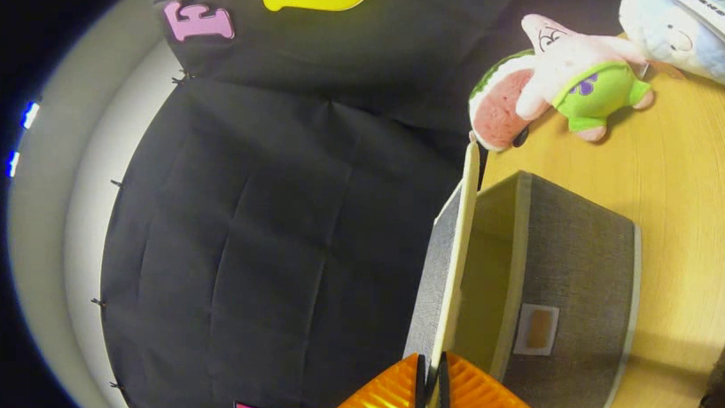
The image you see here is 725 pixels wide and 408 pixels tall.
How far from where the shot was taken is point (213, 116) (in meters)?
1.05

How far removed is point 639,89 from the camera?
0.686 ft

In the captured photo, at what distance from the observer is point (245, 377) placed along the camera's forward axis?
830mm

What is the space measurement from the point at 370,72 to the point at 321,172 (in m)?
0.43

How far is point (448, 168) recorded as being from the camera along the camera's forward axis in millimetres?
1072

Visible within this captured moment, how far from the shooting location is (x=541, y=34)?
12.58 inches

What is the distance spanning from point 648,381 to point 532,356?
0.16 m

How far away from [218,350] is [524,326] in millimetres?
1080

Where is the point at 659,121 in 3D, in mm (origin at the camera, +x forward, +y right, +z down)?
(196, 336, -137)

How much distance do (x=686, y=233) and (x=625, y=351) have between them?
149 mm

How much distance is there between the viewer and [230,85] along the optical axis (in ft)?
3.56

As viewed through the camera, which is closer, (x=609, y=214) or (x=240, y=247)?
(x=609, y=214)

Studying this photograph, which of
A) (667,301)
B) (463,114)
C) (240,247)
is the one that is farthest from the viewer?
(240,247)

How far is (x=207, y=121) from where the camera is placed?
104.4 centimetres

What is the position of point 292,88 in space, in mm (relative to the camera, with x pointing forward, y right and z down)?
(1024, -291, -507)

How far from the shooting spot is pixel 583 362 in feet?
0.47

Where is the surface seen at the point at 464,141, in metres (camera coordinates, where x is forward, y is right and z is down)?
(0.988, 0.357, -0.269)

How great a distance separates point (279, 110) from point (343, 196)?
1.584 ft

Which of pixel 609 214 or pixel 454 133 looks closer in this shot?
pixel 609 214

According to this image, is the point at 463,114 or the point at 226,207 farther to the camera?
the point at 226,207

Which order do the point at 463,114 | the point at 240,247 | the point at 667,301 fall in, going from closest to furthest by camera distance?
the point at 667,301, the point at 463,114, the point at 240,247

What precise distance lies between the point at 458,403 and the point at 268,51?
1048mm

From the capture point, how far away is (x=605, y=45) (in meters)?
0.22
